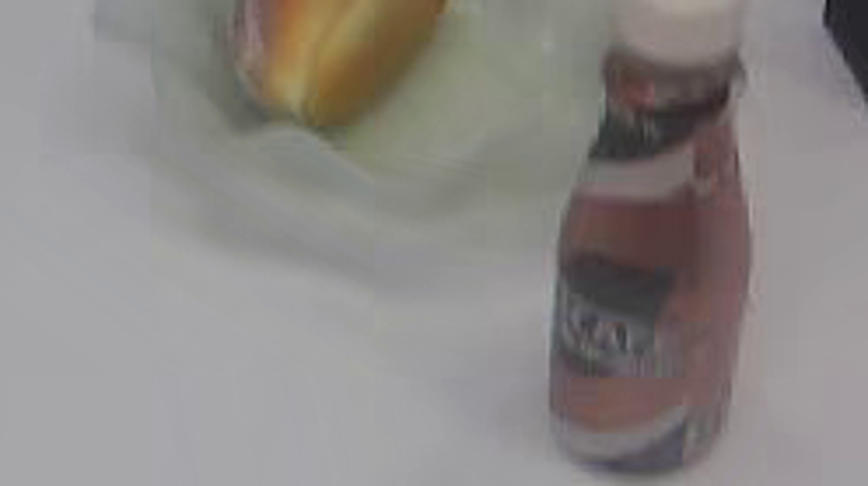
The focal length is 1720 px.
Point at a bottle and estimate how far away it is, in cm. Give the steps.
Pixel: (656, 246)
Opposite edges: (571, 198), (748, 214)
Size in the image = √((748 − 571)² + (214 − 198)²) = 178 px
Real size ≈ 4.7 cm
Depth = focal length × real size / size in the image = 1720 × 4.7 / 178 = 45.4 cm
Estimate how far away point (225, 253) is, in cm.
56.0
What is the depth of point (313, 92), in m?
0.54
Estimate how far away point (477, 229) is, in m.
0.58
